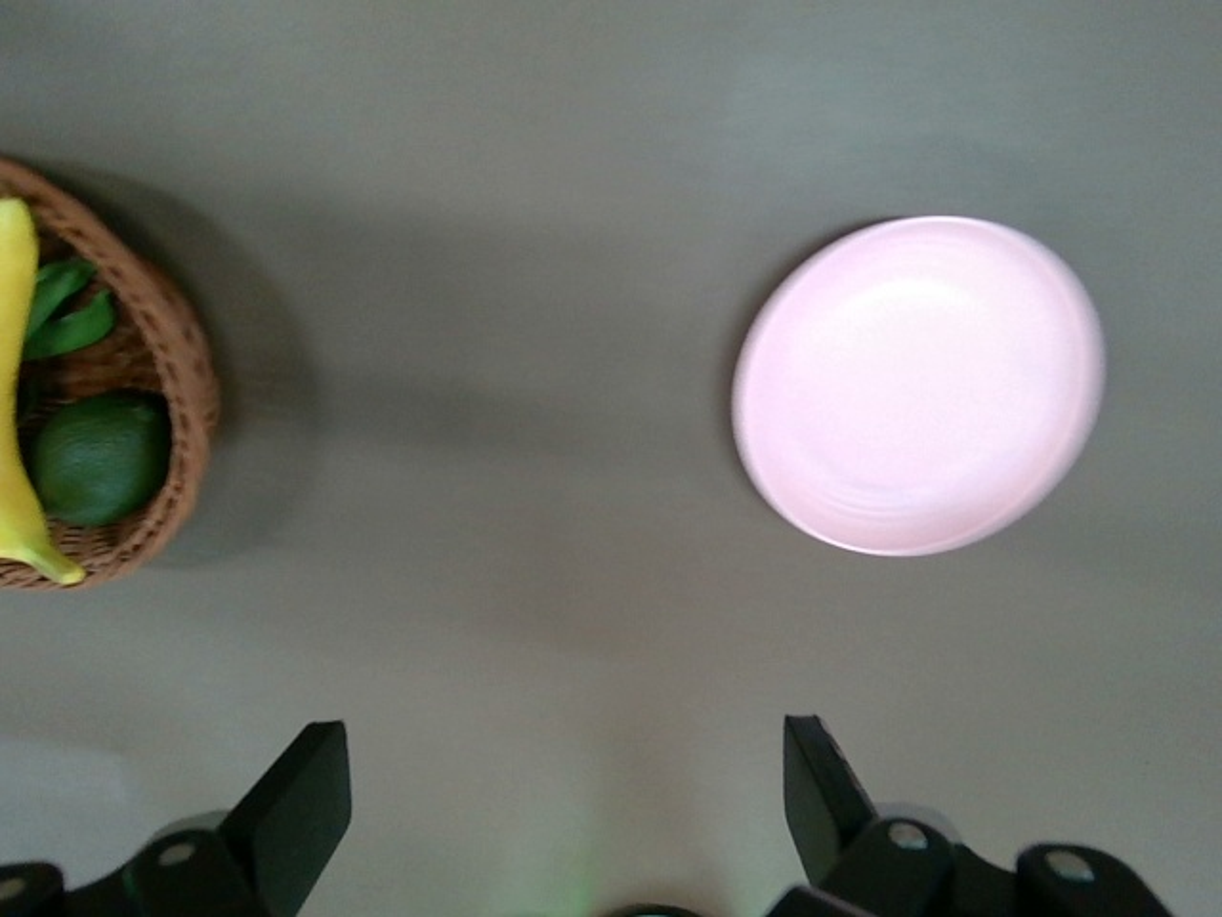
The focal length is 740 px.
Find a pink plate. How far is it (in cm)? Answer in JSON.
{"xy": [919, 384], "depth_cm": 42.6}
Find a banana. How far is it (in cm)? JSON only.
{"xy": [10, 344], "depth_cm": 35.9}
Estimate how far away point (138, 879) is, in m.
0.098
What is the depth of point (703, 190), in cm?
40.1
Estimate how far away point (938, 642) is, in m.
0.496
